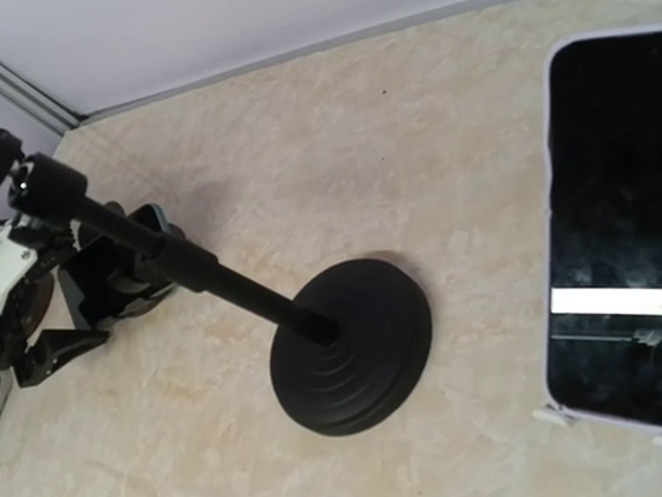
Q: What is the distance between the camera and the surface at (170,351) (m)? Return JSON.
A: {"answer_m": 0.524}
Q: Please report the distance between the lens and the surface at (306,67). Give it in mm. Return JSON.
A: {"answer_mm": 602}
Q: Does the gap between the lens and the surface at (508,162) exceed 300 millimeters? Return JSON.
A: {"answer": true}
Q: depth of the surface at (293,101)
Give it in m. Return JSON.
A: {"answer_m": 0.588}
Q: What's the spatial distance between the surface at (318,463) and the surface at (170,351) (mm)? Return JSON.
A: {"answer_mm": 191}
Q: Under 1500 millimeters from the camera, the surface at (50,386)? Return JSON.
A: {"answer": true}
